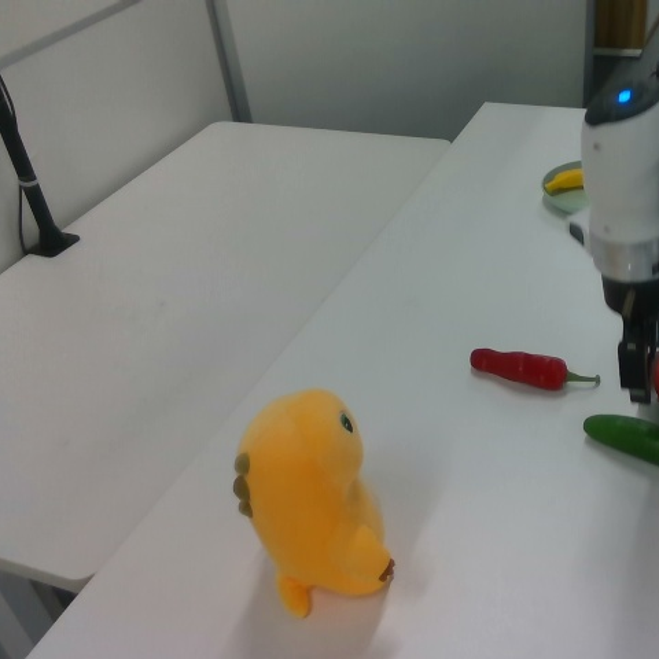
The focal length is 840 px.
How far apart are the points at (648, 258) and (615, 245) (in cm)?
3.4
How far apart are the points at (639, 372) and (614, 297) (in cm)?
8.2
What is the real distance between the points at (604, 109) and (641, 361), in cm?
26.1
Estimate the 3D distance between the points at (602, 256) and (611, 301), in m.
0.064
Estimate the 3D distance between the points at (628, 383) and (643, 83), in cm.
30.7
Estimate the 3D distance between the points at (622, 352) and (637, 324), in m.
0.034
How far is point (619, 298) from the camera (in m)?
0.844
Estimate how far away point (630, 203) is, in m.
0.753
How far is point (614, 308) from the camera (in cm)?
86.0
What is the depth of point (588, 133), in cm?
73.7
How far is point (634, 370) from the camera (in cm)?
85.4
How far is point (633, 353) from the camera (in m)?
0.844
